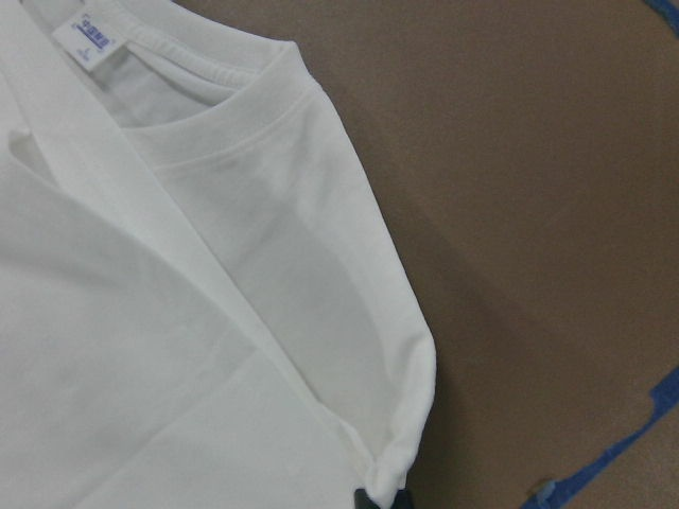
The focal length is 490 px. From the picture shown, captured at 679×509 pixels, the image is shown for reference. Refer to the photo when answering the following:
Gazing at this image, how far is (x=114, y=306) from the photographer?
0.22 metres

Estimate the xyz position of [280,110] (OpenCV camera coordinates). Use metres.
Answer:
(-0.027, -0.064, 0.220)

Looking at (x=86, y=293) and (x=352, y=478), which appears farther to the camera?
(x=86, y=293)

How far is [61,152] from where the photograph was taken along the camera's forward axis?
22.5cm

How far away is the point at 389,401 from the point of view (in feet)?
0.61

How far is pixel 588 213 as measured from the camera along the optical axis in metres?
0.20

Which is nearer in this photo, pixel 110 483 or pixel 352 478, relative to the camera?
pixel 352 478

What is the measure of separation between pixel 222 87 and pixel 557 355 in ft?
0.61

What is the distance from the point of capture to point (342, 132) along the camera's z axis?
8.54 inches

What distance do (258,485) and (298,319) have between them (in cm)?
6.7

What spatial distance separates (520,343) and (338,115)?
0.411 feet

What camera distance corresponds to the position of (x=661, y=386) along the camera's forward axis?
19.5cm

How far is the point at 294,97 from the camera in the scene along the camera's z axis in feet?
0.72

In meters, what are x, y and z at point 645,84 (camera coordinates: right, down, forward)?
(0.130, -0.072, 0.209)

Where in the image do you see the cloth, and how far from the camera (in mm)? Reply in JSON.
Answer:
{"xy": [403, 445], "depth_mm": 162}

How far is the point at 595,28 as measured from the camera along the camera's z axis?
214mm

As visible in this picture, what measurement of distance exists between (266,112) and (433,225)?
9.0 cm

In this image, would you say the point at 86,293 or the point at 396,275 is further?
the point at 86,293
